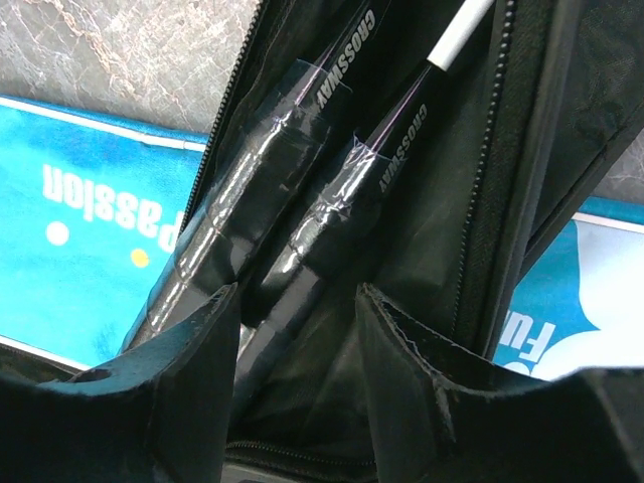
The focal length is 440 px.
Q: What is the fingertip distance to the blue cover at (33,200)?
1) 2.6 inches
2) 17.3 inches
3) 4.9 inches
4) 9.2 inches
A: 3) 4.9 inches
